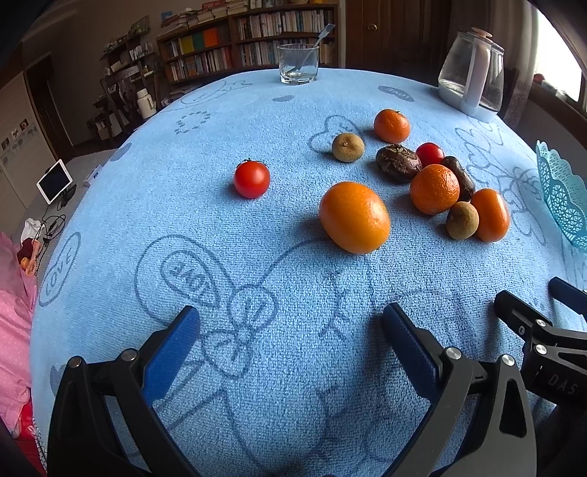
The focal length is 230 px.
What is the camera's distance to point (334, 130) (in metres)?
0.214

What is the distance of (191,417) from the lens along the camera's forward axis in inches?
3.00

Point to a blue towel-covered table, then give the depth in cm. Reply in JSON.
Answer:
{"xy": [257, 257], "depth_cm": 13.2}

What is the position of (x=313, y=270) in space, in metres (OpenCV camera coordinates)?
(0.013, 0.016, 0.126)

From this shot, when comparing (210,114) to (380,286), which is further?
(210,114)

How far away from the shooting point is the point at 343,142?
170mm

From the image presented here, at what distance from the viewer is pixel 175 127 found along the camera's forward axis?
23.8cm

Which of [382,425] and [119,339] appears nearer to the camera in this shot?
[382,425]

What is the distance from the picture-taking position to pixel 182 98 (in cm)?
31.8

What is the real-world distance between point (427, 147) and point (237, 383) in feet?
0.749

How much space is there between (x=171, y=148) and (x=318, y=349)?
9.33 inches

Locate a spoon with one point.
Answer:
(326, 32)

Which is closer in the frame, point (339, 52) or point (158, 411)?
point (158, 411)

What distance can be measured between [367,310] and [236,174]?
12.1 centimetres

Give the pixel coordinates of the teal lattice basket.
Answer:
(561, 198)

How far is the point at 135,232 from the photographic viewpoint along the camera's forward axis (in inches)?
5.66

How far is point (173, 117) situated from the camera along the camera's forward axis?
260 millimetres

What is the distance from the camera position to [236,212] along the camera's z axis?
154mm

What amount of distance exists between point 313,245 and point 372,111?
220 mm

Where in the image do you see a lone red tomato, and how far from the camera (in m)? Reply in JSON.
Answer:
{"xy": [251, 179], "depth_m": 0.148}

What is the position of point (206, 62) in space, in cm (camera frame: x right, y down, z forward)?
(-76.3, -160.6, 144.0)

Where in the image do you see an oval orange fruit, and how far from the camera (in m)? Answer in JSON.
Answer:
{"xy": [354, 217], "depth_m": 0.111}

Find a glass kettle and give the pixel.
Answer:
(473,73)
